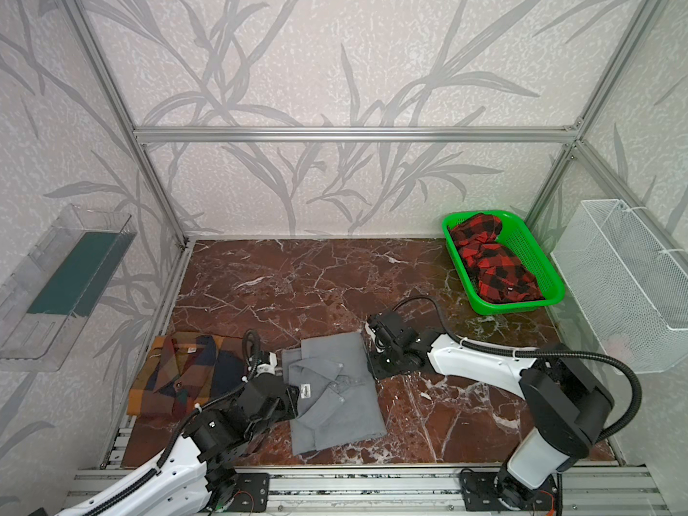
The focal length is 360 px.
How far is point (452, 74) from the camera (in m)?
0.88
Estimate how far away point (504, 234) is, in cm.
121.3
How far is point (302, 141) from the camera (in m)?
1.01
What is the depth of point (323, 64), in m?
0.86
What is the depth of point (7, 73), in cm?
62.1
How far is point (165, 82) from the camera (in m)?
0.88
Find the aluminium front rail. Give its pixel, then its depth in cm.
(293, 492), 76.7 cm
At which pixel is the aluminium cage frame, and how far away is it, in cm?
(144, 135), 96.2 cm
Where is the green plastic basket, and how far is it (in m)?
(514, 235), 1.182 m
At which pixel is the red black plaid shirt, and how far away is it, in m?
(498, 275), 1.062 m
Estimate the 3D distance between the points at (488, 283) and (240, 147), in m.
0.82
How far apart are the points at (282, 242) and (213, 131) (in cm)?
42.0
